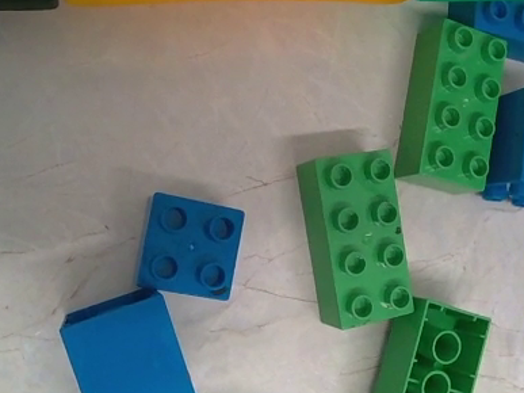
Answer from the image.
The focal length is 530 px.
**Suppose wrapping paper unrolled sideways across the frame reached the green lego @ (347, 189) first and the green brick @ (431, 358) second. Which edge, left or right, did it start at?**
left

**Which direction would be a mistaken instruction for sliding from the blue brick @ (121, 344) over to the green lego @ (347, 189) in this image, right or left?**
left

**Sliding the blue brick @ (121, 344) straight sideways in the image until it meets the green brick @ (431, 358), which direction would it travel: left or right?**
right

